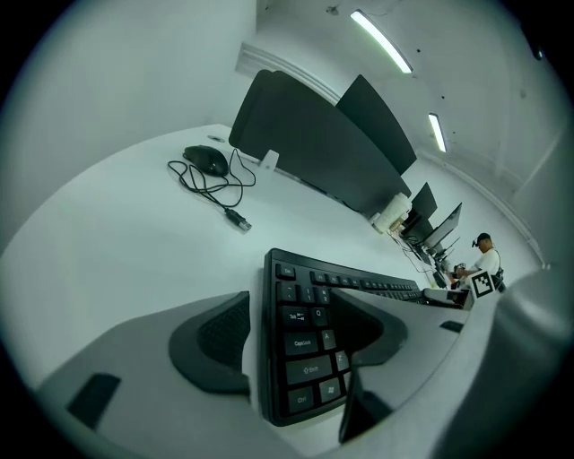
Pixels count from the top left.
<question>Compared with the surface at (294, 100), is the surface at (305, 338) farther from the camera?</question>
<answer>no</answer>
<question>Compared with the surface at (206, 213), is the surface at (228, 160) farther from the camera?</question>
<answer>yes</answer>
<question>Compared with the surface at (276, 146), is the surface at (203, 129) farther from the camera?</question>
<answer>yes</answer>
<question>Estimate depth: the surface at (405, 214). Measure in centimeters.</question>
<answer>about 47.3 centimeters</answer>
